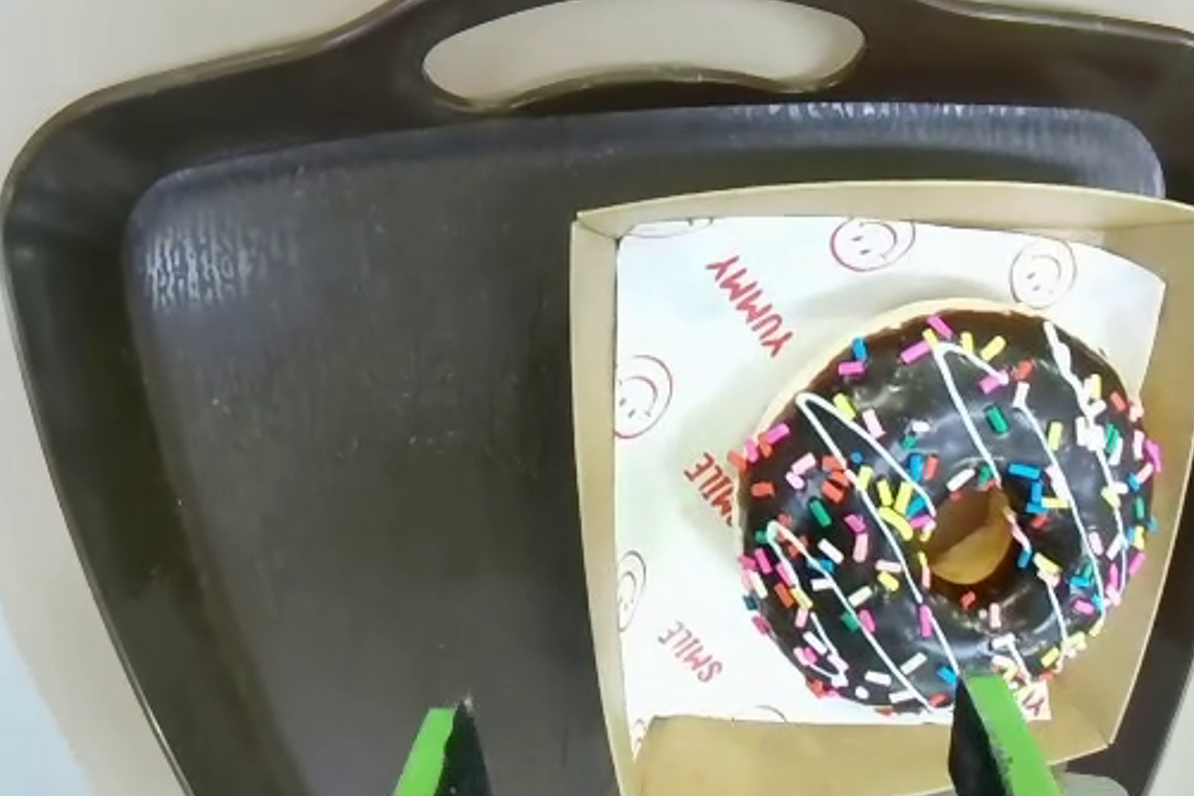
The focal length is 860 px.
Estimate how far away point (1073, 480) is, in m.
0.16
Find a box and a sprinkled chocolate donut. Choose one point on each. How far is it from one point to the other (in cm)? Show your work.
Box: pixel (699, 770), depth ≈ 20.6 cm
Sprinkled chocolate donut: pixel (954, 408), depth ≈ 16.0 cm
Offset in the image plane ≈ 10.1 cm
Depth offset = 20.6 - 16.0 = 4.6 cm
Distance = √(offset in the image plane² + depth offset²) = √(10.1² + 4.6²) = 11.1 cm
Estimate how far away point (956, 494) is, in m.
0.17
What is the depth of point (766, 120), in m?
0.17
